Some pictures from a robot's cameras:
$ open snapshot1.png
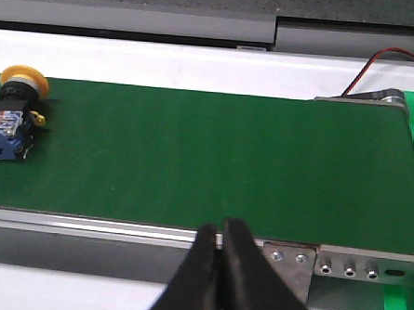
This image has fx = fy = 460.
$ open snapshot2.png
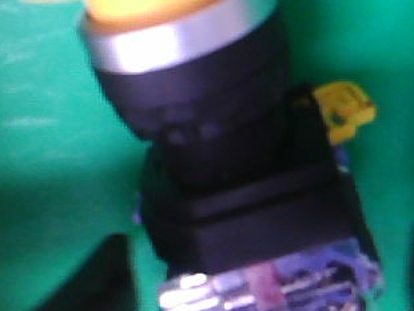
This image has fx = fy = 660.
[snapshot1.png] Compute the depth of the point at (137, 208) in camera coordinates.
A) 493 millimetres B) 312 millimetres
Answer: B)
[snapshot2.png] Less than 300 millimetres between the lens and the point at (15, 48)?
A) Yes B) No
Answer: A)
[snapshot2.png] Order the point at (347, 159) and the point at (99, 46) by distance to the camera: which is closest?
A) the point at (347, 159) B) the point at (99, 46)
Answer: B)
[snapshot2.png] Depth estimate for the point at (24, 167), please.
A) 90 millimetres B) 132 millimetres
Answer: B)
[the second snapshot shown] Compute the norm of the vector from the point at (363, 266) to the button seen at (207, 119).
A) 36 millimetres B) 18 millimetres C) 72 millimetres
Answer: A)
